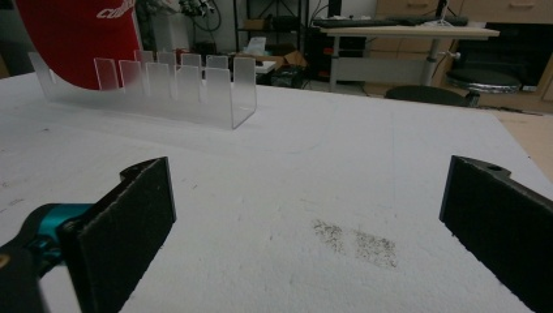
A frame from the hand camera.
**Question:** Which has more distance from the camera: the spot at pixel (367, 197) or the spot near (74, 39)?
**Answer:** the spot near (74, 39)

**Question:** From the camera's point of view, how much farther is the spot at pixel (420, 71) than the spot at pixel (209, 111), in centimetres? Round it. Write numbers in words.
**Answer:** one hundred forty-nine centimetres

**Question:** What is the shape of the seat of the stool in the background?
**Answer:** Round and flat

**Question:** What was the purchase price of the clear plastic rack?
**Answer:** The price of the rack cannot be determined from the photograph.

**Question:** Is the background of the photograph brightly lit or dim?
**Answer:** The background is rather dim, particularly beneath the desk and around the shelving.

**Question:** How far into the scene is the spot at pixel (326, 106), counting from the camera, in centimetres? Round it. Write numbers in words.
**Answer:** thirty-nine centimetres

